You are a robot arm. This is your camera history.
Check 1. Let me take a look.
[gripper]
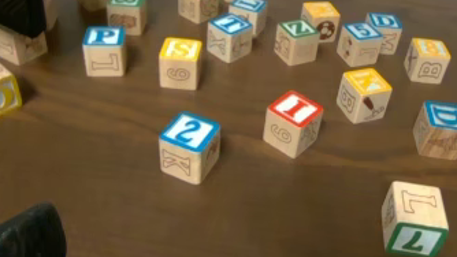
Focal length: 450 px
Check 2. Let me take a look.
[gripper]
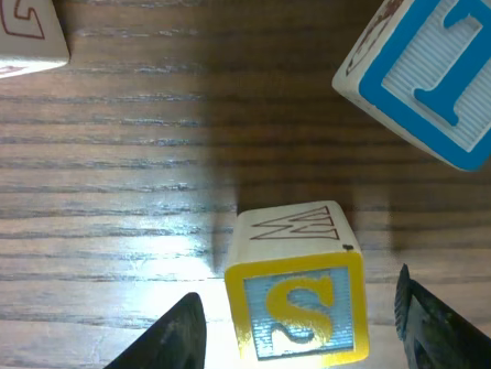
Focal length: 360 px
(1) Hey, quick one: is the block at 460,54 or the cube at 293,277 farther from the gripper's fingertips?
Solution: the block
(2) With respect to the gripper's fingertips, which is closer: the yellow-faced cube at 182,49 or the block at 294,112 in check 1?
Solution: the block
